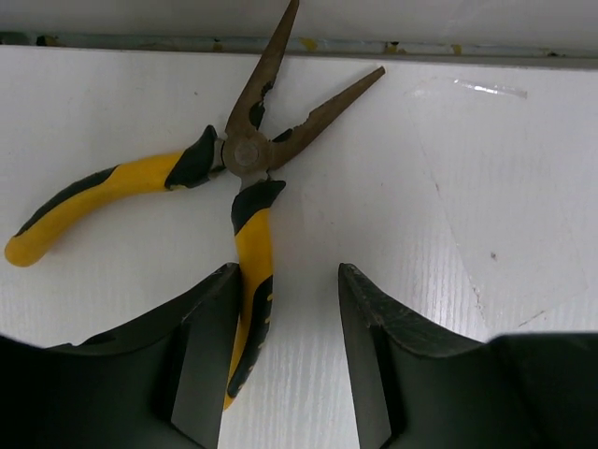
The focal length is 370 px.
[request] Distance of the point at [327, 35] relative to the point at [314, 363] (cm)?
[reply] Looks like 13.5cm.
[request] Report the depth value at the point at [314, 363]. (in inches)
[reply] 6.2in.
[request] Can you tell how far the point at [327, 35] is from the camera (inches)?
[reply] About 5.7in from the camera.
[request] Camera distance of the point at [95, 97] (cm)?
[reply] 14.9cm from the camera.
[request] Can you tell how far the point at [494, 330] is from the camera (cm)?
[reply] I'd say 15.1cm.
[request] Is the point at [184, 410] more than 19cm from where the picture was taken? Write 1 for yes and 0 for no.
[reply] 0
